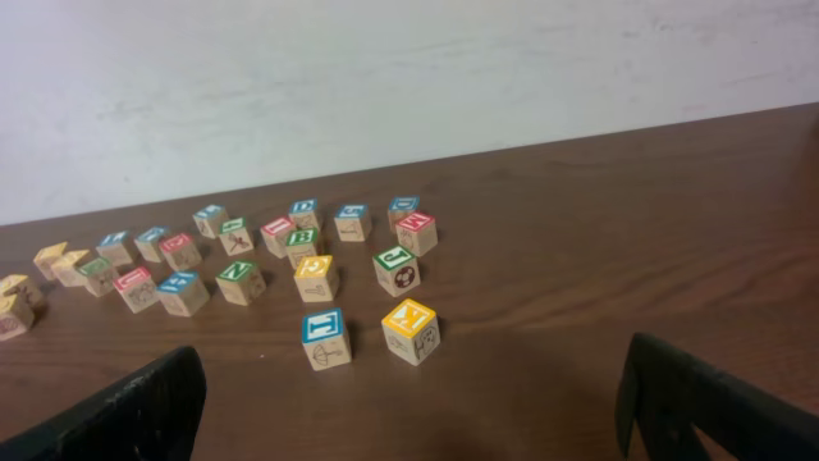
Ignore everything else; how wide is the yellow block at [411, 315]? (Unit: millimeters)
Around 29 mm across.
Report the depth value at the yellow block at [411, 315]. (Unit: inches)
The yellow block at [411, 315] sits about 12.0 in away.
